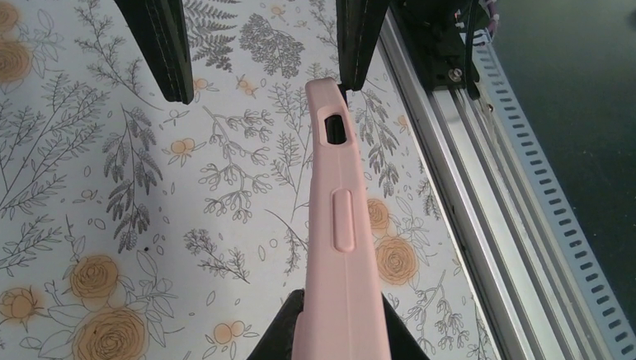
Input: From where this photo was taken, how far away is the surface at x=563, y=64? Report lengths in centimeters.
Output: About 44.5 cm
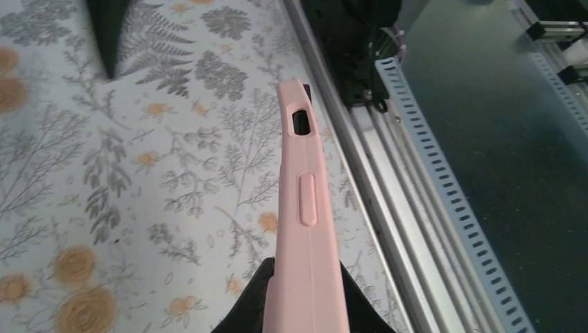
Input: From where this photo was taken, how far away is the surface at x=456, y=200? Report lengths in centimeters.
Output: About 37.8 cm
